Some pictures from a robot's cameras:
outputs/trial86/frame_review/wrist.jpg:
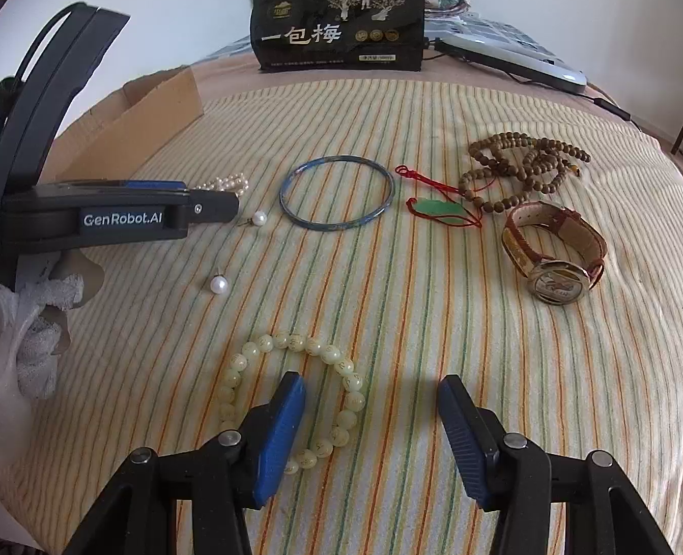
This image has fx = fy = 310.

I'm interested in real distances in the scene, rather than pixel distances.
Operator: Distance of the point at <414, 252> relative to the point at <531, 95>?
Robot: 32.3 cm
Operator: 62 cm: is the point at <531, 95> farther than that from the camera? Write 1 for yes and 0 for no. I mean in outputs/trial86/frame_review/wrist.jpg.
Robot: 0
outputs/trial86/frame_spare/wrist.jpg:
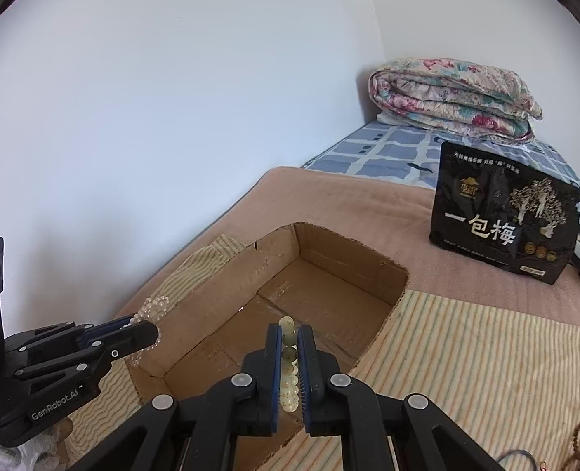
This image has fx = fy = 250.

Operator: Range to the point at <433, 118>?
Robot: 82.9 cm
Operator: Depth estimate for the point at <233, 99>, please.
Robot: 47.4 cm
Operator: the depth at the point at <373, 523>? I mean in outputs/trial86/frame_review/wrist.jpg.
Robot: 8.6 cm
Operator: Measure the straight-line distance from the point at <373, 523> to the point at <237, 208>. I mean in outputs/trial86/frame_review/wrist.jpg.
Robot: 17.7 cm
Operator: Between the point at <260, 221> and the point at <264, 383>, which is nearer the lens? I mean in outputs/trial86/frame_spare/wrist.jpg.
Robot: the point at <264, 383>
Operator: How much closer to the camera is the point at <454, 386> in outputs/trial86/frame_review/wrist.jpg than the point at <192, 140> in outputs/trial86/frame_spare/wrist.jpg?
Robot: 33.1 cm
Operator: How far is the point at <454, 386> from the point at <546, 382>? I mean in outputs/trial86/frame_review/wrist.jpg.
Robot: 5.2 cm
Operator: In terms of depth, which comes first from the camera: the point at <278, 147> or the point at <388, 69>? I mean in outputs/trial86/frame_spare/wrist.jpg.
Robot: the point at <278, 147>
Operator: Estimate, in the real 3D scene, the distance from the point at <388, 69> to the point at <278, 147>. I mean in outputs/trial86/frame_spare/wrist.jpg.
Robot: 62.3 cm
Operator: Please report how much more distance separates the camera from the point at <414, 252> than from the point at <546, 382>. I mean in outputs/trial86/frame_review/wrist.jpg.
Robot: 4.5 cm
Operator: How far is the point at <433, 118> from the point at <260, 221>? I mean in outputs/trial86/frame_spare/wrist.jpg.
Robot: 86.3 cm
